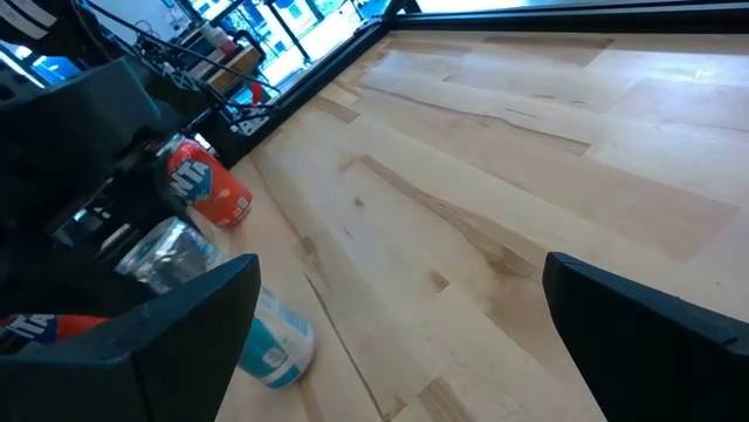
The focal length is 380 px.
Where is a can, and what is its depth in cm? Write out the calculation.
Pixel: (204, 183)
Edge pixels: (190, 203), (223, 168)
Size in the image = √((223 - 190)² + (203 - 168)²) = 48 px
True size ≈ 6.0 cm
Distance = focal length · true size / size in the image = 380 · 6.0 / 48 = 47.5 cm
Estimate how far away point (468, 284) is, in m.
0.261
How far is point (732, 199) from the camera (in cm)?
20.6
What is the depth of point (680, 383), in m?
0.065
